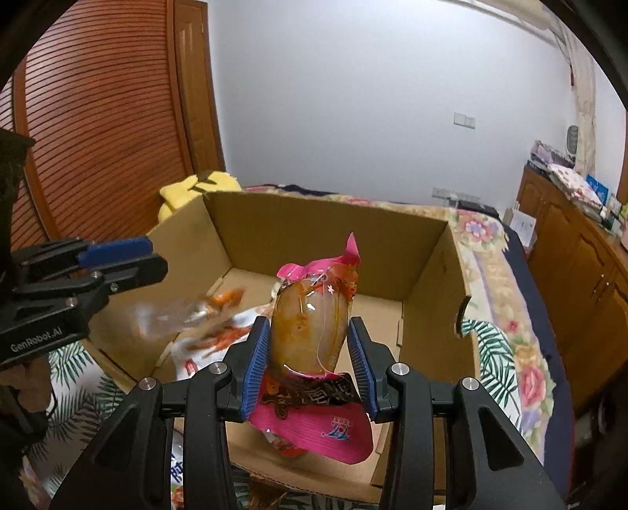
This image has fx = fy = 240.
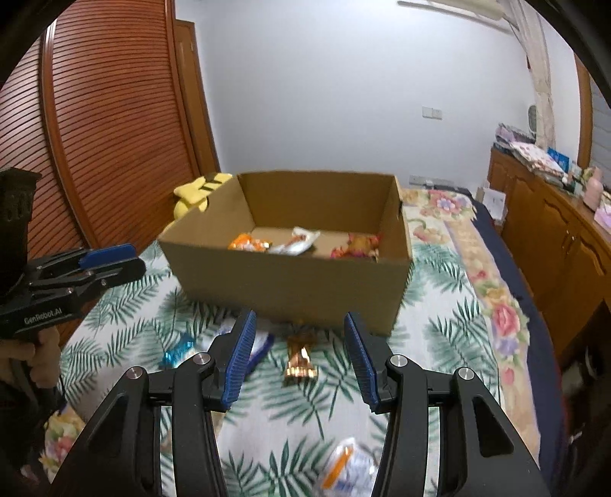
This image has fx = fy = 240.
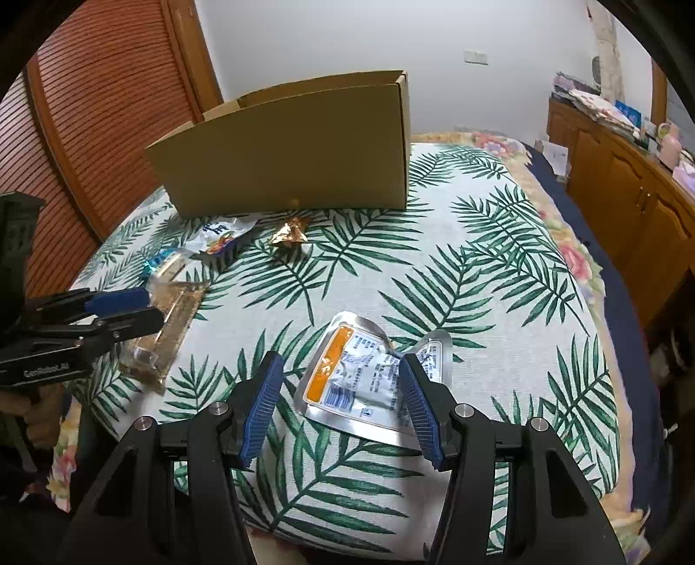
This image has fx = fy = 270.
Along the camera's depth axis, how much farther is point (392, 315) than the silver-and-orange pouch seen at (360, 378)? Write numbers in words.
four centimetres
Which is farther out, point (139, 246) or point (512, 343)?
point (139, 246)
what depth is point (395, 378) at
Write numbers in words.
fourteen centimetres
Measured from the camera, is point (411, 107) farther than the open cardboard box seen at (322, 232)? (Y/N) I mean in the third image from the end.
Y
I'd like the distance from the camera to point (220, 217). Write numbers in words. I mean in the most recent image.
twenty-eight centimetres
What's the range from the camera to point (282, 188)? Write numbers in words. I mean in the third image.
twenty-six centimetres
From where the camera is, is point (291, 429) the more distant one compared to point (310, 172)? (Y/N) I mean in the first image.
N
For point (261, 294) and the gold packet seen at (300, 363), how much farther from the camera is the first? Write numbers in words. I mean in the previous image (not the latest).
four centimetres
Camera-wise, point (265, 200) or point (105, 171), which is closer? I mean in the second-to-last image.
point (265, 200)
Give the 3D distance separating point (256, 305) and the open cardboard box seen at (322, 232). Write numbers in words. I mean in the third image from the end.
thirteen centimetres
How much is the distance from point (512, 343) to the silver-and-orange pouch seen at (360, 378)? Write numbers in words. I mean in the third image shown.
ten centimetres
